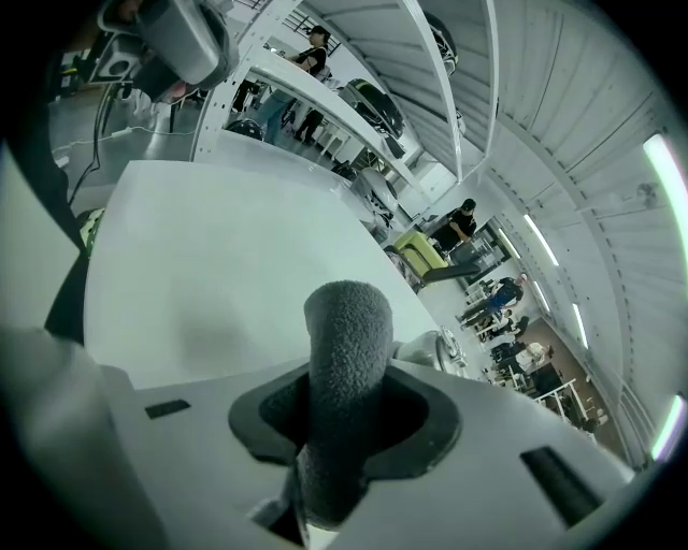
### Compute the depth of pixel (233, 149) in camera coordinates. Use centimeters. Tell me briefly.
52.0 cm.

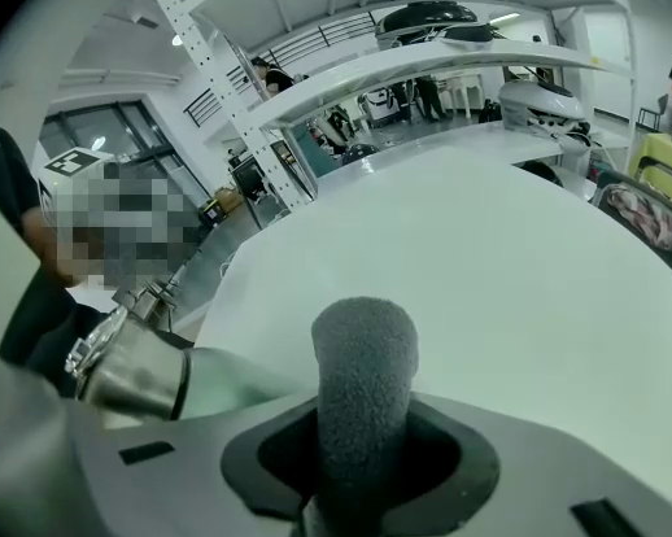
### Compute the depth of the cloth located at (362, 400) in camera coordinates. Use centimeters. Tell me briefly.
5.8 cm.

